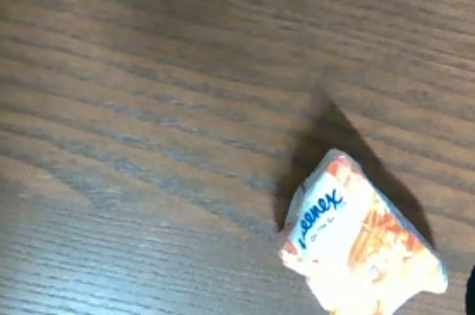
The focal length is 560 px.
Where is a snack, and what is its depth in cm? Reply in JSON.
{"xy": [364, 259], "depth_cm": 21.5}
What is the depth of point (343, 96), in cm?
26.3
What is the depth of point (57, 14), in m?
0.264
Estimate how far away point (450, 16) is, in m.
0.267
